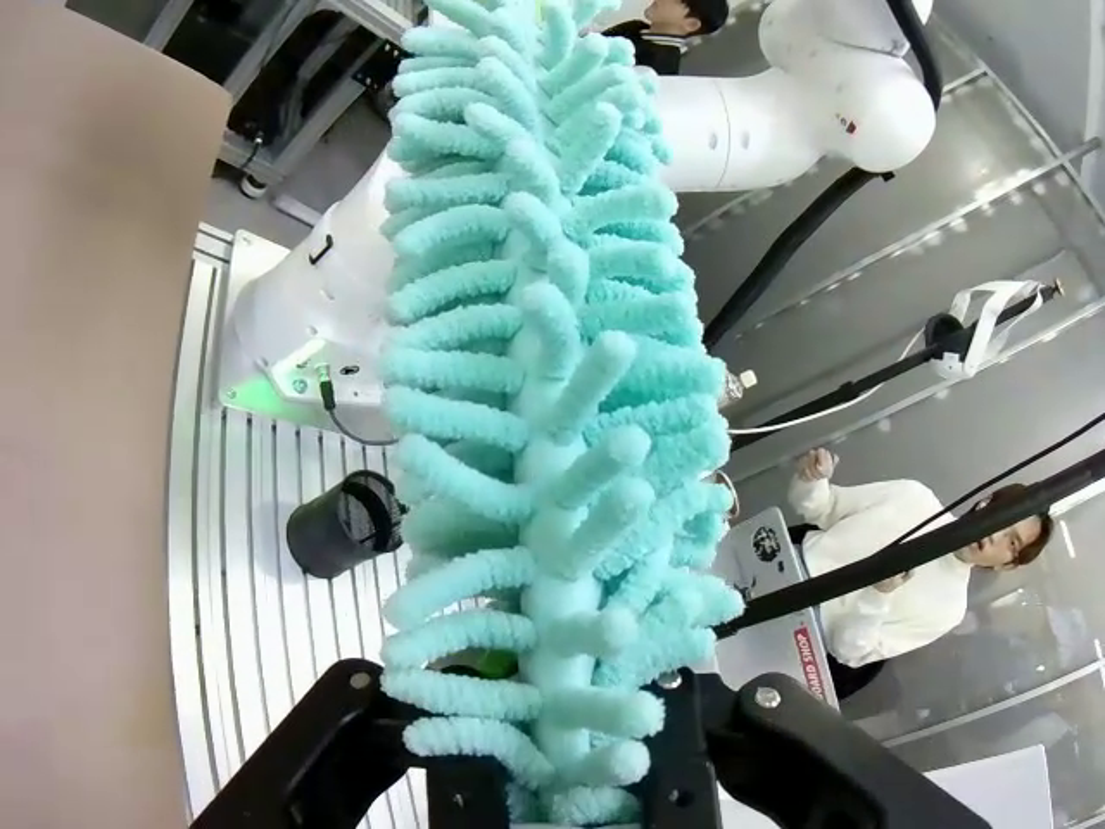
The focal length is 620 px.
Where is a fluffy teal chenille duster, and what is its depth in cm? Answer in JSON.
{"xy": [555, 384], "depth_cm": 10.2}
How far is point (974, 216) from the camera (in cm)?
209.2
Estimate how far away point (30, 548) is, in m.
0.294
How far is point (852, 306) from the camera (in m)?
2.440
